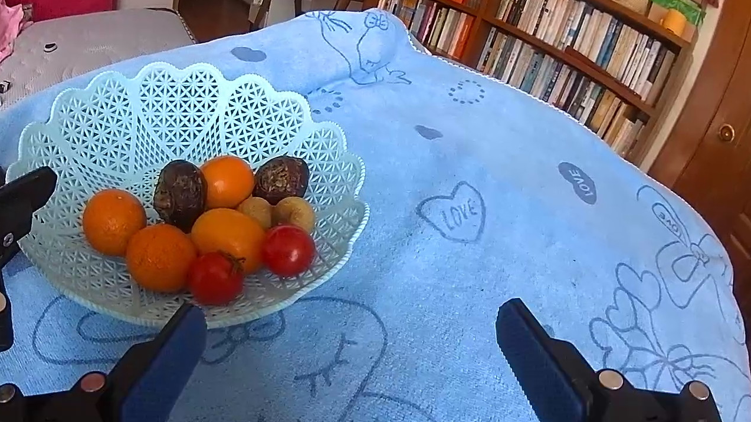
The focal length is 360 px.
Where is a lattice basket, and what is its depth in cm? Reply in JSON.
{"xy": [113, 132], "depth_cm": 22.1}
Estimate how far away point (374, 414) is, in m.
0.16
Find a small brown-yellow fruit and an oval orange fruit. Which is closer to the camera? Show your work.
Small brown-yellow fruit: at (294, 209), depth ≈ 20.9 cm
Oval orange fruit: at (113, 214), depth ≈ 16.3 cm
Compare the depths: 16.3 < 20.9
Answer: oval orange fruit
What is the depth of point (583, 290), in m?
0.26
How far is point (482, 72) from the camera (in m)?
1.44
